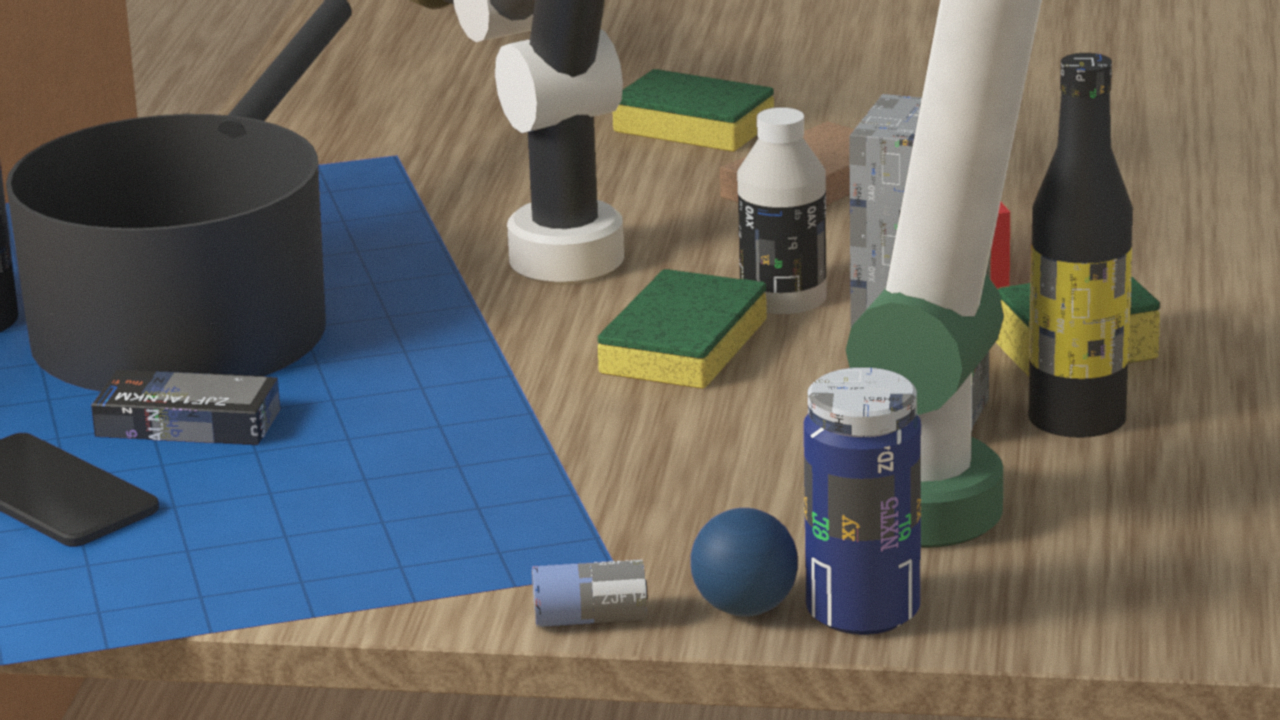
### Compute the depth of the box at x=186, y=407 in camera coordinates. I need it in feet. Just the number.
6.9

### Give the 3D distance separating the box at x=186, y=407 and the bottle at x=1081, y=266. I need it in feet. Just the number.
1.8

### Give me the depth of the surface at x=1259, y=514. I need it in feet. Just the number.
6.5

